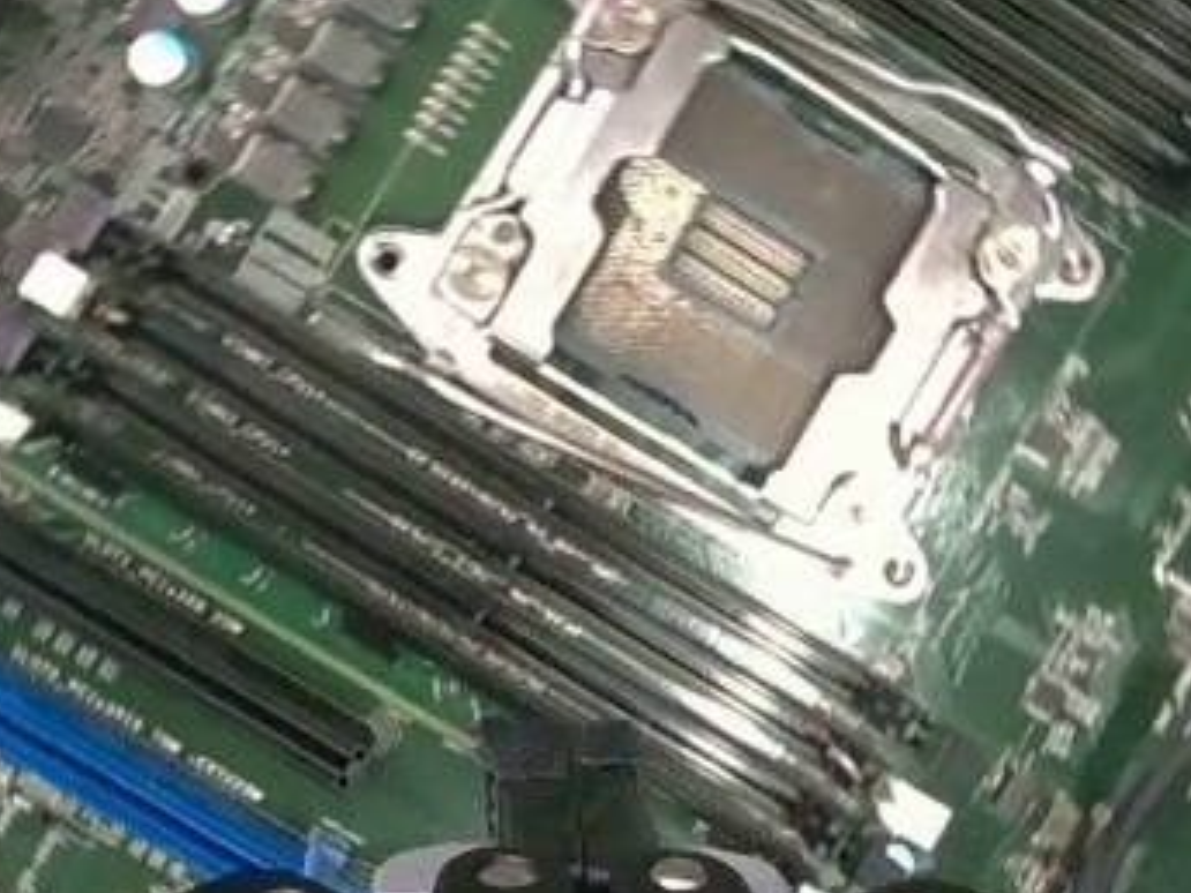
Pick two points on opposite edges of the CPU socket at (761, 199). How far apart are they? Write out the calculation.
Actual size ≈ 7.6 cm
Endpoints: (620, 479), (843, 40)
Apparent size = √((843 − 620)² + (479 − 40)²) = 492 px
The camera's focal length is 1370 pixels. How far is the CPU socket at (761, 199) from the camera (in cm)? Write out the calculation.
Depth = focal length × actual size / apparent size = 1370 × 7.6 / 492 = 21.2 cm
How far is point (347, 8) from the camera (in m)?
0.210
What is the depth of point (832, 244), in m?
0.214
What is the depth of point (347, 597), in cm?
20.8
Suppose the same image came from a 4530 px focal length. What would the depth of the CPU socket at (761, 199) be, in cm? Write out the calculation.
Depth = focal length × actual size / apparent size = 4530 × 7.6 / 492 = 70.0 cm
